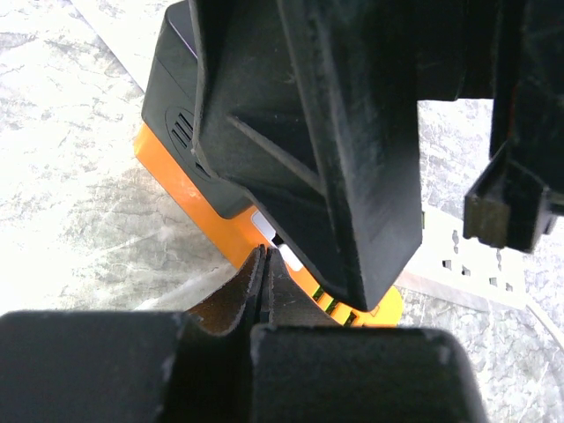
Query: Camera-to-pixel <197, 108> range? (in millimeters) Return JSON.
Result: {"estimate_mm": 91}
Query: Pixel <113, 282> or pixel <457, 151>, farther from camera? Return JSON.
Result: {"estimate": "pixel <457, 151>"}
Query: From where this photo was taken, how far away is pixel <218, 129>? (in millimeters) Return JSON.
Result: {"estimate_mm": 92}
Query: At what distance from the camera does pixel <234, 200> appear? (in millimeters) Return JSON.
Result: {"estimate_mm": 125}
